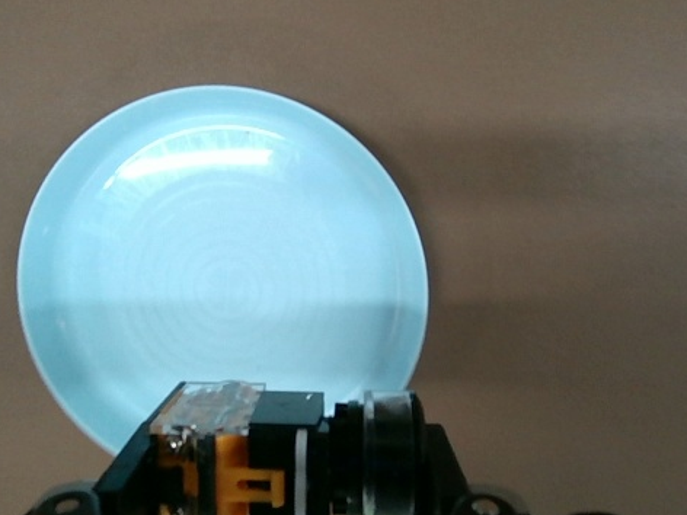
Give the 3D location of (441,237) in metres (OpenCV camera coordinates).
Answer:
(0.045, -0.009, 0.262)

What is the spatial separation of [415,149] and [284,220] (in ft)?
0.221

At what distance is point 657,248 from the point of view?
26.3 centimetres

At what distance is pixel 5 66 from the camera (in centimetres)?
25.0

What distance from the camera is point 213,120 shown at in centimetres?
24.4

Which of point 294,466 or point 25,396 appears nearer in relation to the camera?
point 294,466

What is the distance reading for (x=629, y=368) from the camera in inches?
10.75

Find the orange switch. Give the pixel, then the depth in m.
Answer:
[283, 467], 0.129 m

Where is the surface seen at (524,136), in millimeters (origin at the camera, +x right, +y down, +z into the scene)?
(81, -55, 254)

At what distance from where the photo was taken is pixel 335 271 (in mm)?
258

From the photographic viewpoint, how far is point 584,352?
27.2 centimetres

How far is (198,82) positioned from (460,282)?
0.496 ft

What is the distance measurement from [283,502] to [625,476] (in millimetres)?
224

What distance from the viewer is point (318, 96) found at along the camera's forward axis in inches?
9.90

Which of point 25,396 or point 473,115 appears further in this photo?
point 25,396

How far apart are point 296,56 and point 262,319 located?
0.121 metres

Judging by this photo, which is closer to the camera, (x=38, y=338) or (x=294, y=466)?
(x=294, y=466)

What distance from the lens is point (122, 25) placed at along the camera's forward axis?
24.7 centimetres
